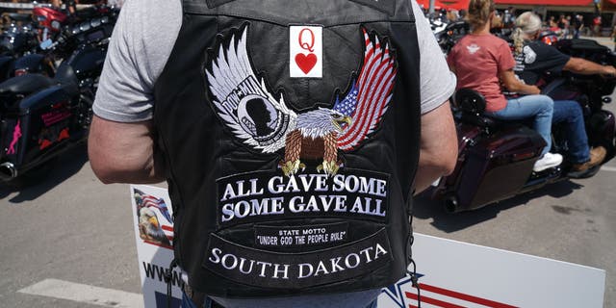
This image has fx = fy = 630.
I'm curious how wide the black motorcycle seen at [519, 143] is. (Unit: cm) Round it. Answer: 88 centimeters
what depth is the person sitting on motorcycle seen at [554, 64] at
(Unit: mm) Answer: 4802 millimeters
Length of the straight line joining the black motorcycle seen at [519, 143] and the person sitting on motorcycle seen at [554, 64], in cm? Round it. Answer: 86 centimeters
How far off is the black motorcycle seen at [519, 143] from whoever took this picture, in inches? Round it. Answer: 172 inches
